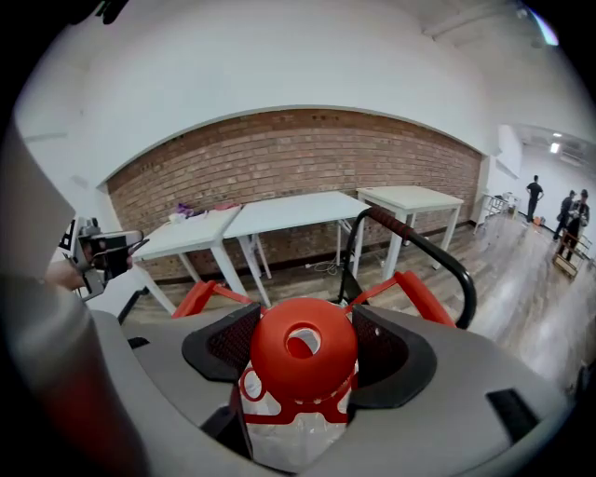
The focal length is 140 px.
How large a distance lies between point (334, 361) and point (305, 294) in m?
1.180

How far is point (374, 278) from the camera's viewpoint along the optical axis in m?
1.236

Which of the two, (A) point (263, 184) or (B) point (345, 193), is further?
(B) point (345, 193)

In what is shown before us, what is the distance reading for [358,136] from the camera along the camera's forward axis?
100.2 centimetres

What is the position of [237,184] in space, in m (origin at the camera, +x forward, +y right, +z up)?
(1.035, -0.545, 0.437)

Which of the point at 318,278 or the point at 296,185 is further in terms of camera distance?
the point at 318,278

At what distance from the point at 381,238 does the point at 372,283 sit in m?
0.618

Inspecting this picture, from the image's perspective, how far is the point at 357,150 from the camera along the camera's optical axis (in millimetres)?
1057

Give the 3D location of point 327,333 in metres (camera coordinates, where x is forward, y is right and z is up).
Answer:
(0.073, 0.013, -0.055)

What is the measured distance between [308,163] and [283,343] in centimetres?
119.2

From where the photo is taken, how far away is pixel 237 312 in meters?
0.070

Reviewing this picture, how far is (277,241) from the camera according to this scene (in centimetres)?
133.5

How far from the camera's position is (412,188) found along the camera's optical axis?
1146 millimetres

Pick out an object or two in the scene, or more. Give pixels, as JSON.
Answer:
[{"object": "red cap", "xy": [303, 350]}]

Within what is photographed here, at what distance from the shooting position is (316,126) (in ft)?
3.037

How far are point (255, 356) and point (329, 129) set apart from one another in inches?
51.54

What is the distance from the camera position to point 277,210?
0.861 metres

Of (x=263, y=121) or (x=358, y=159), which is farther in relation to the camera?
(x=358, y=159)
